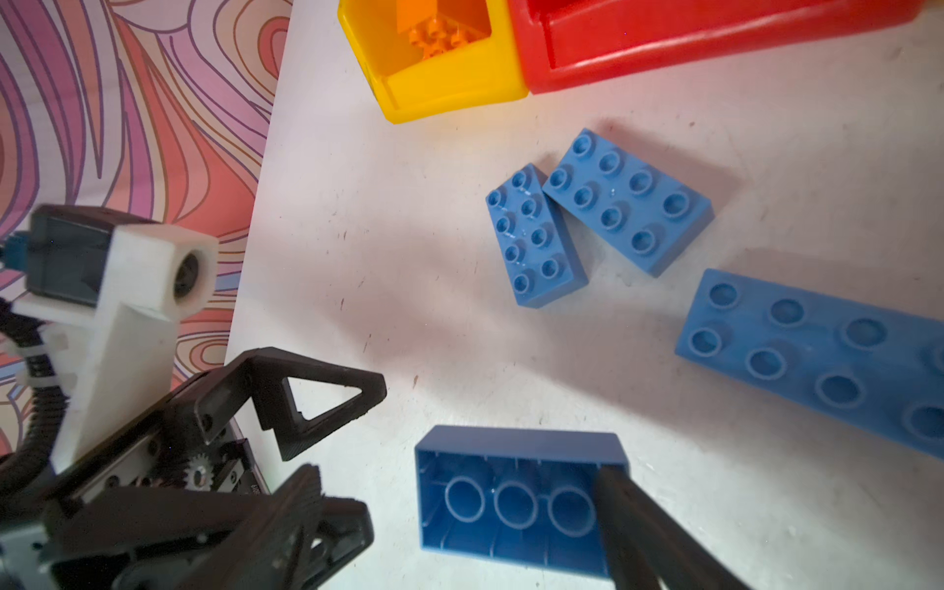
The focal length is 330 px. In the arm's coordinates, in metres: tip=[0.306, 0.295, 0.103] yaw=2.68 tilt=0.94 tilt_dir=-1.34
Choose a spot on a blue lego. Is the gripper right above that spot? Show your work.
Blue lego: pixel (644, 212)
Where the gripper would land: (495, 469)
Offset right in the picture: about 0.041 m
Offset up in the picture: about 0.090 m
Picture right, in the arm's axes = (cos(yaw), sin(yaw)) = (cos(2.68), sin(2.68)) = (-0.895, 0.445)
Picture up, in the arm's axes = (-sin(yaw), cos(yaw)) = (-0.445, -0.895)
Move = offset right * picture right + offset up * picture up = 0.041 * (-0.895, 0.445) + 0.090 * (-0.445, -0.895) = (-0.077, -0.062) m
Goal = tip + move = (0.306, 0.295) + (-0.077, -0.062) = (0.229, 0.233) m
Distance to move = sqrt((-0.077)^2 + (-0.062)^2) = 0.099 m
Lined up (within 0.02 m)? 0.099 >= 0.02, so no
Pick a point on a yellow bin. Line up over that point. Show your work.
Yellow bin: pixel (470, 76)
Where the gripper would land: (495, 469)
Offset right in the picture: about -0.032 m
Offset up in the picture: about 0.179 m
Picture right, in the arm's axes = (cos(yaw), sin(yaw)) = (cos(2.68), sin(2.68)) = (-0.895, 0.445)
Picture up, in the arm's axes = (-sin(yaw), cos(yaw)) = (-0.445, -0.895)
Move = offset right * picture right + offset up * picture up = -0.032 * (-0.895, 0.445) + 0.179 * (-0.445, -0.895) = (-0.051, -0.174) m
Goal = tip + move = (0.306, 0.295) + (-0.051, -0.174) = (0.255, 0.121) m
Distance to move = sqrt((-0.051)^2 + (-0.174)^2) = 0.181 m
Lined up already (within 0.02 m)? 0.181 >= 0.02, so no
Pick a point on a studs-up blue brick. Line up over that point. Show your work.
Studs-up blue brick: pixel (847, 357)
Where the gripper would land: (495, 469)
Offset right in the picture: about 0.090 m
Offset up in the picture: about 0.033 m
Picture right, in the arm's axes = (cos(yaw), sin(yaw)) = (cos(2.68), sin(2.68)) = (-0.895, 0.445)
Picture up, in the arm's axes = (-sin(yaw), cos(yaw)) = (-0.445, -0.895)
Move = offset right * picture right + offset up * picture up = 0.090 * (-0.895, 0.445) + 0.033 * (-0.445, -0.895) = (-0.095, 0.011) m
Goal = tip + move = (0.306, 0.295) + (-0.095, 0.011) = (0.211, 0.306) m
Distance to move = sqrt((-0.095)^2 + 0.011^2) = 0.096 m
Lined up already (within 0.02 m)? 0.096 >= 0.02, so no
